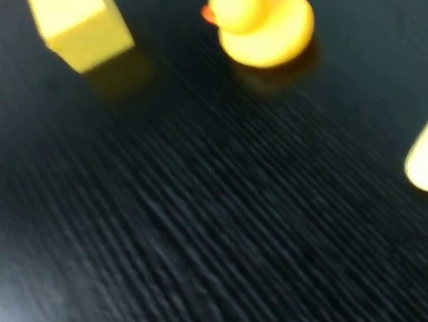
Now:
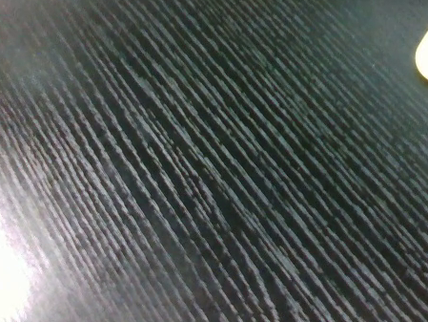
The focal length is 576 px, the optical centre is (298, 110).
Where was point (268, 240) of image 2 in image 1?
out of view
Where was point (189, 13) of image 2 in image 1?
[198, 138]
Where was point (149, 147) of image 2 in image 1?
[160, 268]
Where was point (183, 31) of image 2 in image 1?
[192, 155]
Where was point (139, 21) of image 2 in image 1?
[152, 148]
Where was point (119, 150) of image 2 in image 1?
[132, 272]
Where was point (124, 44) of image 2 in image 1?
[139, 171]
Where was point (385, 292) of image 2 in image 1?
on the gripper
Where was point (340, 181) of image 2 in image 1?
[342, 292]
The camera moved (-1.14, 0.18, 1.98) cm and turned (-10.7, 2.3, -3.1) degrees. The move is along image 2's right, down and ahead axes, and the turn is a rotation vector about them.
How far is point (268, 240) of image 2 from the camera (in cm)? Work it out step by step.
Match in image 1: out of view, so can't triangulate
Depth by eye ~ 23.3 cm
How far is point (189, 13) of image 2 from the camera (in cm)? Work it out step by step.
Match in image 1: (198, 138)
Lens distortion: small
With the camera's turn undone = (198, 138) rotated by (10.7, -2.3, 3.1) degrees = (174, 24)
Disparity in x = 174 - 189 = -15 px
Pixels from centre = 174 - 298 = -124 px
Depth = (focal length * move right - pixels from centre * move ahead) / disparity = (576 * (-1.14) - (-124) * 1.98) / (-15) = (-656.64 - (-245.52)) / (-15) = -411.12 / (-15) = 27.4 cm
